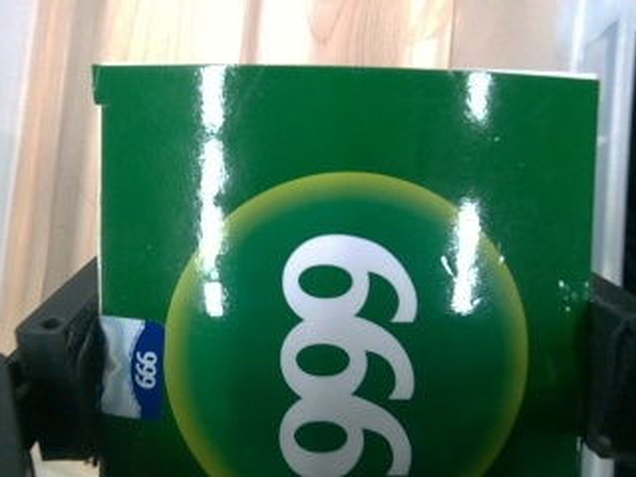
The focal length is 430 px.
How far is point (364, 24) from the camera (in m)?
0.200
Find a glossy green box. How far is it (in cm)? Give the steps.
Location: (346, 205)
Endpoints: (102, 271), (589, 271)
Apparent size = 589 - 102 = 487 px
True size ≈ 7.9 cm
Distance from the camera = focal length · true size / apparent size = 430 · 7.9 / 487 = 7.0 cm
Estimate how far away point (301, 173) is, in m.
0.068
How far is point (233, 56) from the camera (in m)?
0.207
